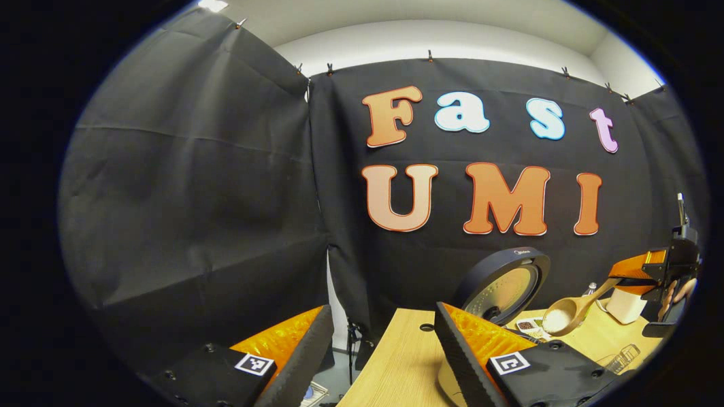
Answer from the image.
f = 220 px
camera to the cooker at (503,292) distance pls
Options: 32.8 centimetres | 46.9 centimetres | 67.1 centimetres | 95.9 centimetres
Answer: 32.8 centimetres
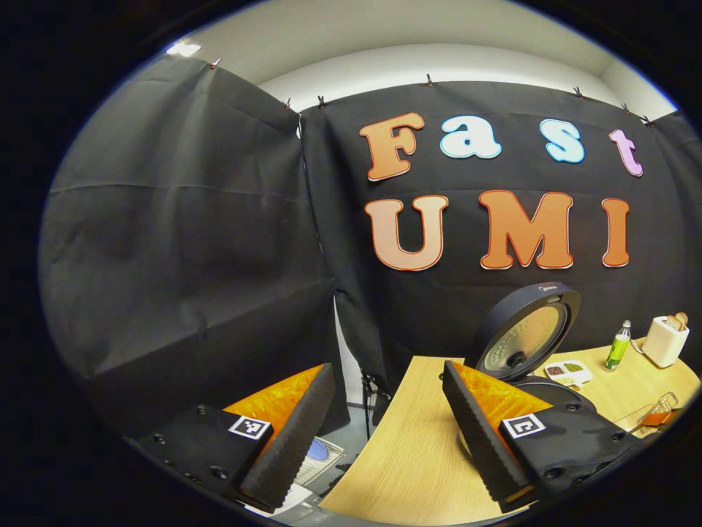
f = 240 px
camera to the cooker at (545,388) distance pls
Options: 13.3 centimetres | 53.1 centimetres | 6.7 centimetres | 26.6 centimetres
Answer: 26.6 centimetres
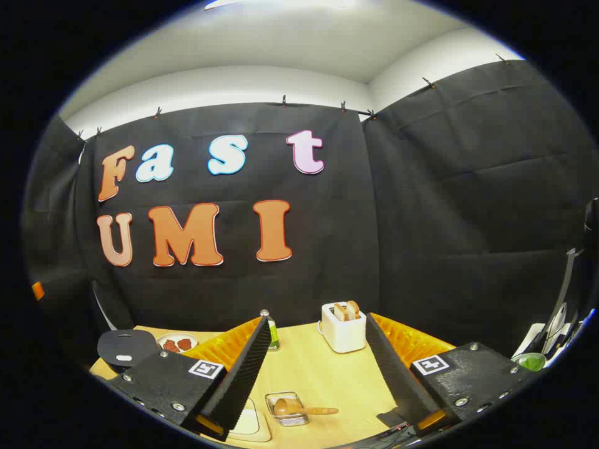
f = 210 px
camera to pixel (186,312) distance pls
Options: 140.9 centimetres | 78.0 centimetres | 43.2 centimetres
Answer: 78.0 centimetres
